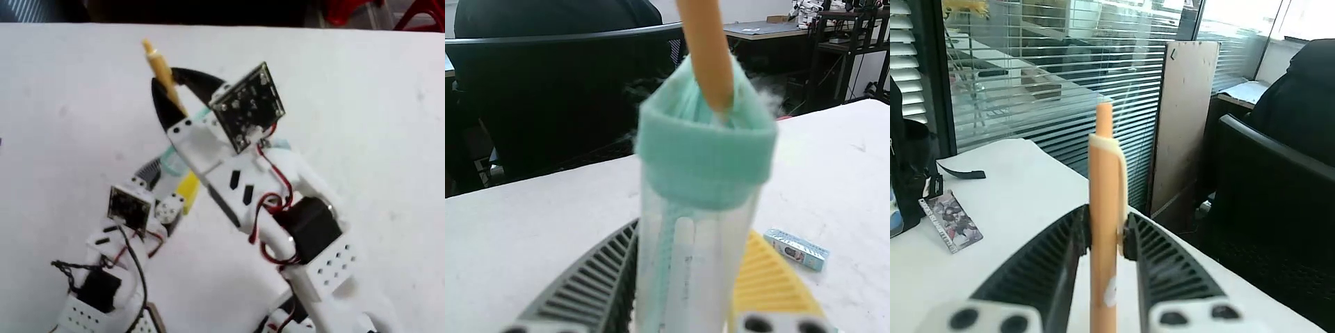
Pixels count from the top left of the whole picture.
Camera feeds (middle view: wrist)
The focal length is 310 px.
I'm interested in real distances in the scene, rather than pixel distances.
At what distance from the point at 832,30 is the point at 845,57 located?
0.202 m

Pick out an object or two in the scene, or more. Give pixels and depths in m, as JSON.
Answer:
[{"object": "pen", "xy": [706, 49], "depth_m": 0.076}]

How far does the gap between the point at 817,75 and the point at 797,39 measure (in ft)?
0.966

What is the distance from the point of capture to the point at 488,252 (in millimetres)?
330

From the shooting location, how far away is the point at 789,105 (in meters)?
2.319

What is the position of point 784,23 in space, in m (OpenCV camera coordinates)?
(0.787, -0.971, 2.135)

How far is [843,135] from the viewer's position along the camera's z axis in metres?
0.529

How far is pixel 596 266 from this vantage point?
10.3 cm

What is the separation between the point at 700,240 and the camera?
87 mm

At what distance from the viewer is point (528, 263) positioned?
12.37 inches

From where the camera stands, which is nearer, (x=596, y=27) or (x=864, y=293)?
(x=864, y=293)

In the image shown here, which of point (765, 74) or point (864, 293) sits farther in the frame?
point (765, 74)

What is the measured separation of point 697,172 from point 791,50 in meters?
2.342

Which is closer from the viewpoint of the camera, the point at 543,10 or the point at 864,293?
the point at 864,293

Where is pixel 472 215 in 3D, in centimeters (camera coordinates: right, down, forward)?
(-23.9, 6.0, 38.5)

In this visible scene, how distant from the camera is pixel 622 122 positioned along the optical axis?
0.736 meters

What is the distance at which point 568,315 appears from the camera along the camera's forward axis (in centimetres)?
8.3

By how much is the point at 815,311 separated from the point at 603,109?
0.648 metres
